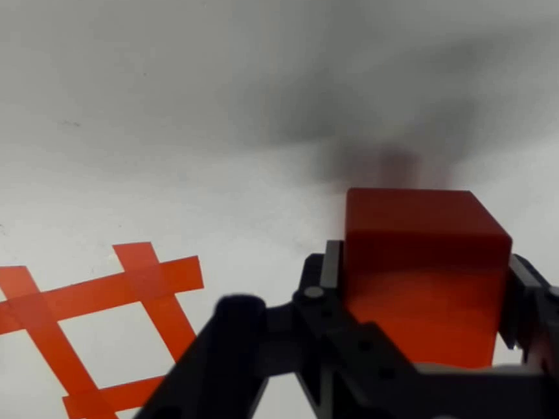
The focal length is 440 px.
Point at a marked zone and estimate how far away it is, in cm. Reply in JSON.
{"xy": [91, 297], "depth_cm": 22.3}
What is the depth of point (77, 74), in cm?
18.0
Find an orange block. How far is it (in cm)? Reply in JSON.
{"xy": [428, 288], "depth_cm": 13.9}
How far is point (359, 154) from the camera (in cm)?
19.4
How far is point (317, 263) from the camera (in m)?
0.155
